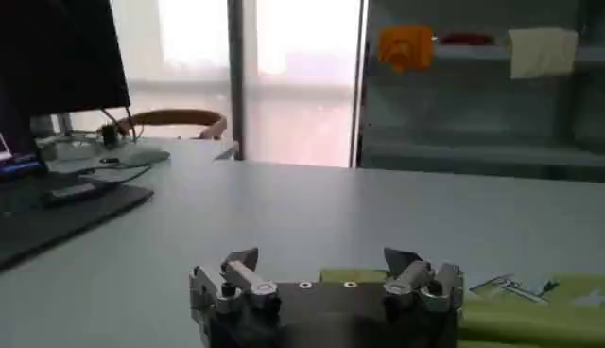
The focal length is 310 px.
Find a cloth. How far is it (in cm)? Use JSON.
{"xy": [544, 46], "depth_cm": 102.9}
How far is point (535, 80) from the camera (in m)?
1.379
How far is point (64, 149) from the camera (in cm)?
70.2
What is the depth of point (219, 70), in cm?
181.0
